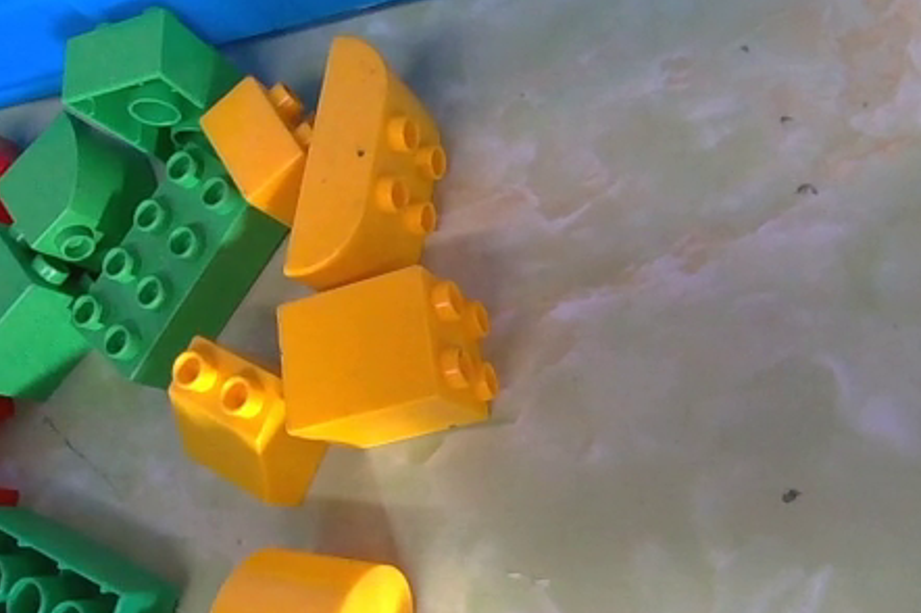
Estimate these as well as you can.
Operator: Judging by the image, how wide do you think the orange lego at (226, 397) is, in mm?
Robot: 41 mm
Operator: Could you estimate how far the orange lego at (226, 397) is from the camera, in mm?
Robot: The camera is 192 mm from the orange lego at (226, 397).
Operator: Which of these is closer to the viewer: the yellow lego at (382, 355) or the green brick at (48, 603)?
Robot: The yellow lego.
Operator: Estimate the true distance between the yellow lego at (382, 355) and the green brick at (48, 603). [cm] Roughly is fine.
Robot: It comes to 12 cm.
